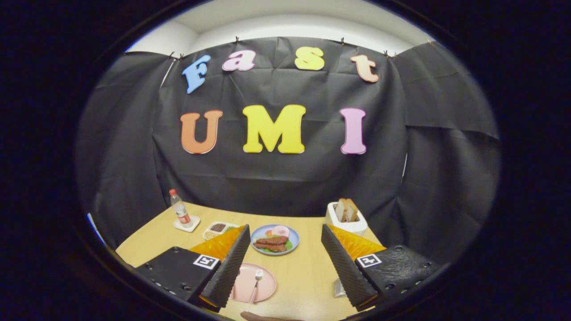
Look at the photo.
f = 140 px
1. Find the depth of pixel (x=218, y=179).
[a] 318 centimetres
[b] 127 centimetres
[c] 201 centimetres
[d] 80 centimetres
d
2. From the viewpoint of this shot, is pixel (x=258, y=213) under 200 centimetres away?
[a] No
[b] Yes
b
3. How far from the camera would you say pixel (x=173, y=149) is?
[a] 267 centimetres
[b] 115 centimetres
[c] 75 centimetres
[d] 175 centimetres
c
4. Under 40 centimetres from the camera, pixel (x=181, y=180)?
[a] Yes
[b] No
b
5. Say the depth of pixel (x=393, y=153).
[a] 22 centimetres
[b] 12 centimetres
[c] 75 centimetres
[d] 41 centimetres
c
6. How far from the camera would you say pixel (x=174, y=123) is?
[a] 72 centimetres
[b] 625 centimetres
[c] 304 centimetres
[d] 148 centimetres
a
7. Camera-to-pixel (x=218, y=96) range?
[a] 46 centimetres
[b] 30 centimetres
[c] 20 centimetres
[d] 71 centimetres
d
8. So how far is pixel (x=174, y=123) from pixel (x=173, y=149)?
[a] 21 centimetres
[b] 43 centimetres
a
